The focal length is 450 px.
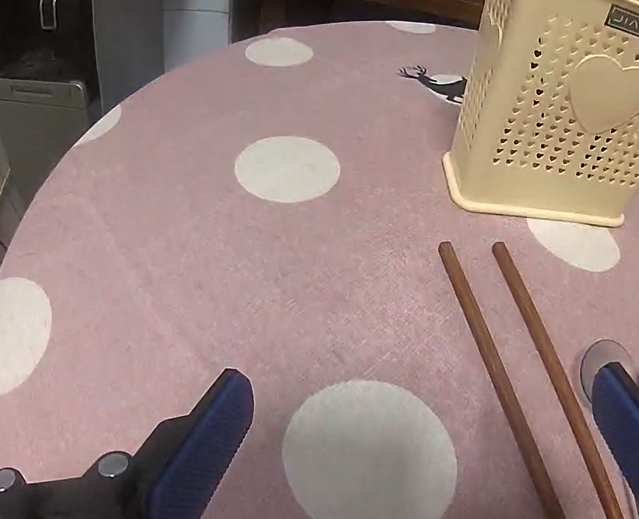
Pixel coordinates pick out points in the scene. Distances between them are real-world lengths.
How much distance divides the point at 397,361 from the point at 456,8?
2.214ft

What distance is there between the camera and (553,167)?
9.38 inches

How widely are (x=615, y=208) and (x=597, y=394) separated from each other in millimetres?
218

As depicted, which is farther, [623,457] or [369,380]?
[369,380]

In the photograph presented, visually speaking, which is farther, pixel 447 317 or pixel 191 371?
pixel 447 317

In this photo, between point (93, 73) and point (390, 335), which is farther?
point (93, 73)

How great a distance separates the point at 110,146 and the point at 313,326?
20.6cm

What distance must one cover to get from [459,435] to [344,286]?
0.090 m

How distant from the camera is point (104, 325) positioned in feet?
0.652

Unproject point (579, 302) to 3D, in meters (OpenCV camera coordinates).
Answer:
(0.142, 0.025, 0.218)

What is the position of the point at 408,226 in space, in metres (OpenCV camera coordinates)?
(0.050, -0.019, 0.253)

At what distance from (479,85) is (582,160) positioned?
0.078m

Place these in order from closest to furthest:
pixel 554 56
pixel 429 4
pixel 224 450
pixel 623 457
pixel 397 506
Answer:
pixel 623 457, pixel 224 450, pixel 397 506, pixel 554 56, pixel 429 4

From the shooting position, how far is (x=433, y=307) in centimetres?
21.5

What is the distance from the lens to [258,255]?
234 millimetres

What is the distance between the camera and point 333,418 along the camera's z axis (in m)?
0.175

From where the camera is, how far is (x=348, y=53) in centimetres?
42.3

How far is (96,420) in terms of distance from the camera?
0.547 feet

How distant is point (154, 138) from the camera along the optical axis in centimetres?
30.2

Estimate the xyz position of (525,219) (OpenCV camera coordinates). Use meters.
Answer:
(0.129, -0.025, 0.264)

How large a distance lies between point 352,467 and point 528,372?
0.094 meters

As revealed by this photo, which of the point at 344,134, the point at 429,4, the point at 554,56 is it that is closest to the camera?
the point at 554,56

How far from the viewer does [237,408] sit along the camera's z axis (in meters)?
0.109
